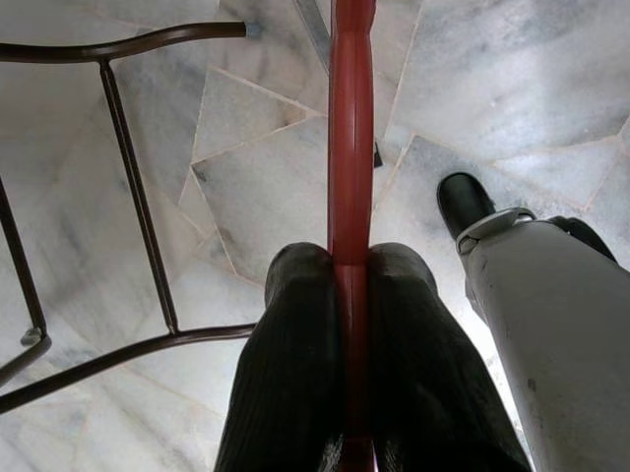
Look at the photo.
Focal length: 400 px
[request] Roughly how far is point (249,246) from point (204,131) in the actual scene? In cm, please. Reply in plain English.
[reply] Estimated: 20.7 centimeters.
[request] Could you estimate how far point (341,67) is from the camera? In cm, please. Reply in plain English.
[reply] Estimated at 8.5 centimeters.
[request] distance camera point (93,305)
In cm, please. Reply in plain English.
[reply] Close to 77.5 centimeters.
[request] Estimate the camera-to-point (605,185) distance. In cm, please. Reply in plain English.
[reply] Approximately 55.5 centimeters.
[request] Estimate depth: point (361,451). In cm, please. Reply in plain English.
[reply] I'd estimate 7.3 centimeters.
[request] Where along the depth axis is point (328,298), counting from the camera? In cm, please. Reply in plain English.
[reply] Close to 7.2 centimeters.
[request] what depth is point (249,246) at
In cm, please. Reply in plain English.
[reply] Looks like 68.0 centimeters.
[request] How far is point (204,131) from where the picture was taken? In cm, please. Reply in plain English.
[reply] Close to 66.1 centimeters.
